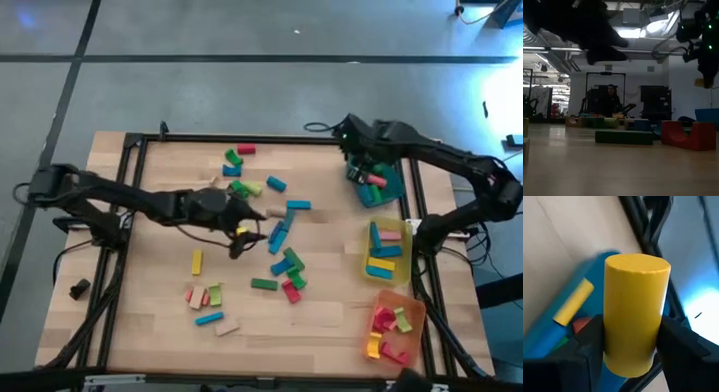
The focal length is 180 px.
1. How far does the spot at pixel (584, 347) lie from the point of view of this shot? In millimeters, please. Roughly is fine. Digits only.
64
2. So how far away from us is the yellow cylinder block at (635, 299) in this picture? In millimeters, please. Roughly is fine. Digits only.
77
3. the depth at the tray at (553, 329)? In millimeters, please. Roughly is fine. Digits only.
175
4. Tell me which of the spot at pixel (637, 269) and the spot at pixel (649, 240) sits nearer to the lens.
spot at pixel (637, 269)
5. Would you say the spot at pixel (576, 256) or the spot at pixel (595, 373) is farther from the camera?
spot at pixel (576, 256)
